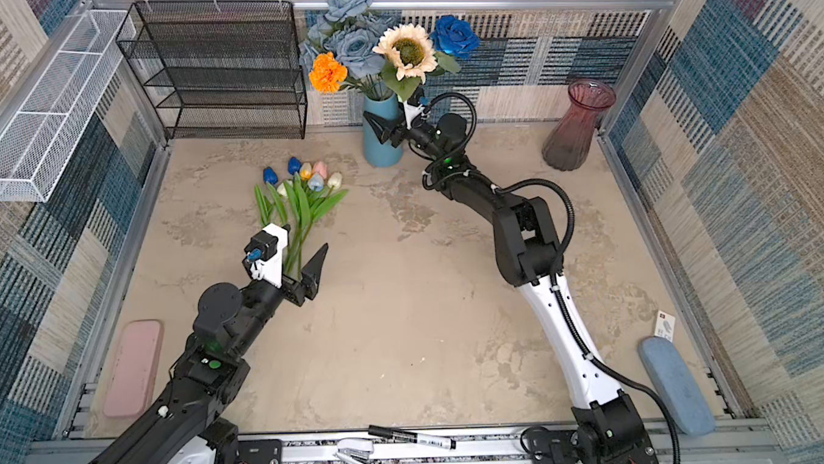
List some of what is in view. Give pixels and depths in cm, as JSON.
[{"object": "dark red glass vase", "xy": [568, 146], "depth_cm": 106.1}, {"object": "black wire mesh shelf", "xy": [221, 68], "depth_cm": 113.0}]
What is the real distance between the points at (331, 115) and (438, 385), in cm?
71.3
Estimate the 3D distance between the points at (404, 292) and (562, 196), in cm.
39.3
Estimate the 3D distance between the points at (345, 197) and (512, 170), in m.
0.431
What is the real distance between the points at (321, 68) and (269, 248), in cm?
39.3
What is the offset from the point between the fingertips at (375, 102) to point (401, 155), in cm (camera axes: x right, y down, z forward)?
6.7, 11.6, 12.6
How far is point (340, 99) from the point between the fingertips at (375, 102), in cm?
19.6
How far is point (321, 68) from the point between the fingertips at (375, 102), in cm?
20.0
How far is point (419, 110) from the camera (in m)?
0.949
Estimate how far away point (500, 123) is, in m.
1.291
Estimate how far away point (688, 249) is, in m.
0.976
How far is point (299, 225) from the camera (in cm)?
102.0
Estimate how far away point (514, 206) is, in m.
0.779
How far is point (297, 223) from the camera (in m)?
1.028
